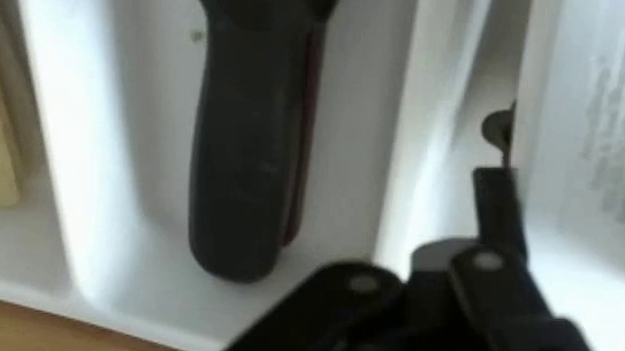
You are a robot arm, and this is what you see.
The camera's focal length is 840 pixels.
The distance between the lens and pixel <50, 312> is 28.6 centimeters.
The distance between the lens and pixel <122, 257> is 27.5 centimeters.
The distance between the lens and pixel <22, 153> is 28.2 centimeters.
The distance between the lens and pixel <287, 137> is 23.1 centimeters.
The distance between the lens and pixel <168, 307> is 27.8 centimeters.
